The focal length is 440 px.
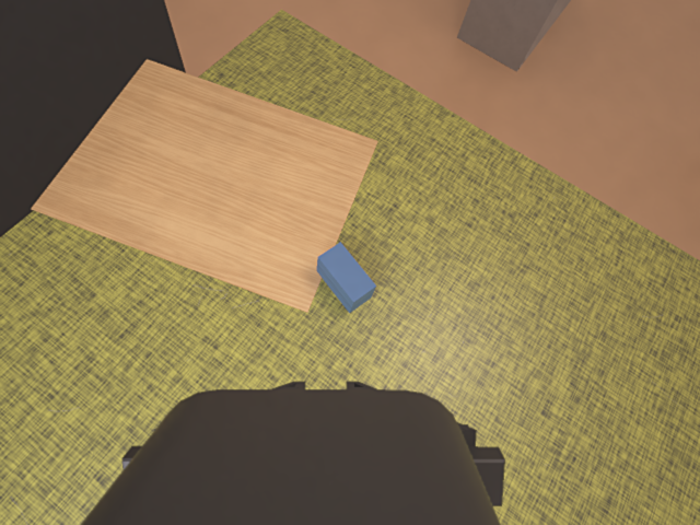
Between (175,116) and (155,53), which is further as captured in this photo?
(155,53)

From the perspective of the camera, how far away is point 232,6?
1.62 meters

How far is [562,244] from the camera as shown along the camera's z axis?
0.45 metres

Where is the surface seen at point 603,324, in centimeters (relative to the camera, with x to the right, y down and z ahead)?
(23.8, 5.8, 41.6)

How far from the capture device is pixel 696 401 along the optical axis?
0.40 meters

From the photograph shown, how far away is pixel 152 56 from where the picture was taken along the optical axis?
73.0cm

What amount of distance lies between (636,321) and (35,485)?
519 mm

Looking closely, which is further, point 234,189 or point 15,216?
point 15,216

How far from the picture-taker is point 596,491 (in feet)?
1.17

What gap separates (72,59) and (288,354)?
547mm

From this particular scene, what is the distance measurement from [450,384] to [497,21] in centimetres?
155.2

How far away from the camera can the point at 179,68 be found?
0.80 meters

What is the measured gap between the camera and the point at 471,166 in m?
0.47

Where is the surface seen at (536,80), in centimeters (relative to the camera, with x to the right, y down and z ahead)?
(68.7, -67.1, 163.5)

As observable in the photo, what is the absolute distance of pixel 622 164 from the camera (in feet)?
4.98

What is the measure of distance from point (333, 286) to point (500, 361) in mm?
162
